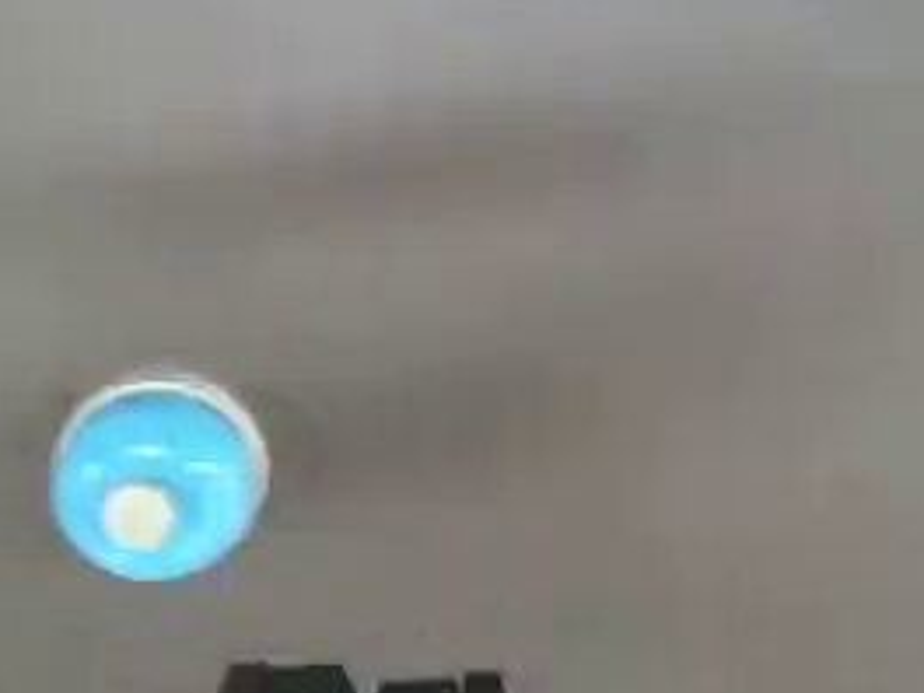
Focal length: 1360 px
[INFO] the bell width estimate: 6 centimetres
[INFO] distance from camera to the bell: 39 centimetres
